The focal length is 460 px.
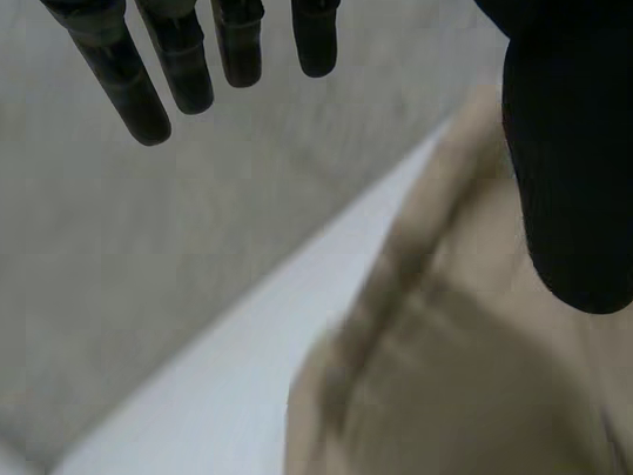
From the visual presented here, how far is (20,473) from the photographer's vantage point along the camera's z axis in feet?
2.127

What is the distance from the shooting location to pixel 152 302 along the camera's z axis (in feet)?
2.251

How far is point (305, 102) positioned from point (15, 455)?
2.177 feet

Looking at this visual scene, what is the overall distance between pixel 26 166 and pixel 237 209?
11.12 inches

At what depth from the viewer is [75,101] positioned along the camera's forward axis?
24.22 inches

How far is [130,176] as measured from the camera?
0.650 m

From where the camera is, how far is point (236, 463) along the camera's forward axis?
441mm

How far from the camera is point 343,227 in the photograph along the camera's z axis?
71.5 centimetres

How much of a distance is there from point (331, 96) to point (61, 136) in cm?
38.4

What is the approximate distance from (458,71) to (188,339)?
2.026 ft

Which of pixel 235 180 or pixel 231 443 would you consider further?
pixel 235 180

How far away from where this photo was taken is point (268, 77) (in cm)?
68.1

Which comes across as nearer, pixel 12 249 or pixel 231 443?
pixel 231 443

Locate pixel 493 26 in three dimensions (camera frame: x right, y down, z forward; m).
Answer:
(0.301, -0.359, 0.773)

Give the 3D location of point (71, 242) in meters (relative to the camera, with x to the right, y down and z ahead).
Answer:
(-0.339, 0.007, 0.641)

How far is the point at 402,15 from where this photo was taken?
0.724 metres

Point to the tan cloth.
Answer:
(479, 413)
